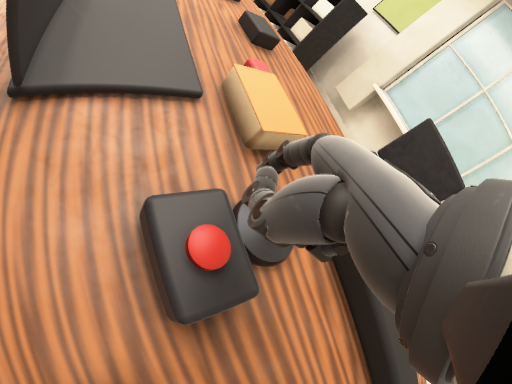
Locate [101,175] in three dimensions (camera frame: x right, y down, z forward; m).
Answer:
(-0.168, -0.018, 0.215)

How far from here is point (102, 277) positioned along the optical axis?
17.7 centimetres

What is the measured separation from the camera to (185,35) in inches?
14.91

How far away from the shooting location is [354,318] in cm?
32.4

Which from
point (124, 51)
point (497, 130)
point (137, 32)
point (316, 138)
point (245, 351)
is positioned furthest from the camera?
point (497, 130)

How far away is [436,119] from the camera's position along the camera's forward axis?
1617 millimetres

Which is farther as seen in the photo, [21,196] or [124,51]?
[124,51]

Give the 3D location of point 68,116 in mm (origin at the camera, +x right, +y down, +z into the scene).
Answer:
(-229, -92, 210)

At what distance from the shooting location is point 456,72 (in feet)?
4.456

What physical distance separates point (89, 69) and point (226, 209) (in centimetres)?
26.9

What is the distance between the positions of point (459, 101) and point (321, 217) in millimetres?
2360

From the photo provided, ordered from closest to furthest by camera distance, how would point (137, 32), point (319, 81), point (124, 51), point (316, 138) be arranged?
point (316, 138) < point (124, 51) < point (137, 32) < point (319, 81)

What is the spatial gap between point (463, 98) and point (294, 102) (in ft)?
6.665

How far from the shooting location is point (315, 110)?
57.2cm

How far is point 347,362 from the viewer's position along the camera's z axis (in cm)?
28.9

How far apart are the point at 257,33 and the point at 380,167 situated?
24.06 inches

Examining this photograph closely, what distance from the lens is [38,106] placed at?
187 mm

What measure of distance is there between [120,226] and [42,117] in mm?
174

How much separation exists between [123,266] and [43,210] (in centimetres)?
10.2

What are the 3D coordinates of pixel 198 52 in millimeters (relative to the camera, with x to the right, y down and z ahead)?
(-116, -281, 404)

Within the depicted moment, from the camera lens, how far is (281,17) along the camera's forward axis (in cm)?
217.4

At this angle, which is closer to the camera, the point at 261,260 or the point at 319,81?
the point at 261,260
